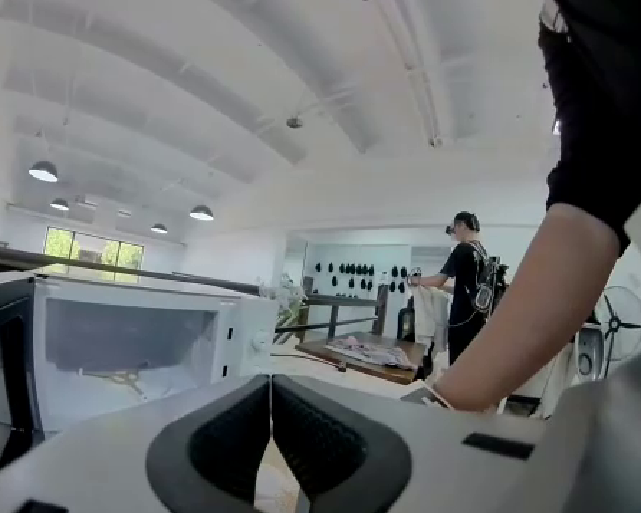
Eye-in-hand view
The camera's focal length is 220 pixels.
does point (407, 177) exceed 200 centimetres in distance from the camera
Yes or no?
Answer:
Yes
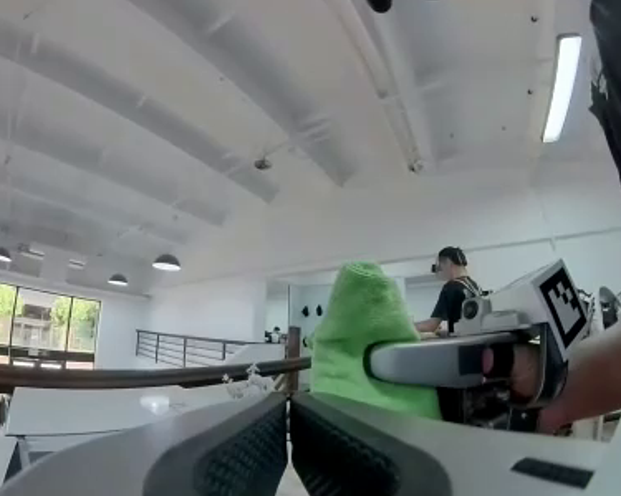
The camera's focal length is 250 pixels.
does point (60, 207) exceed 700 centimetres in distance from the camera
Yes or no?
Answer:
No
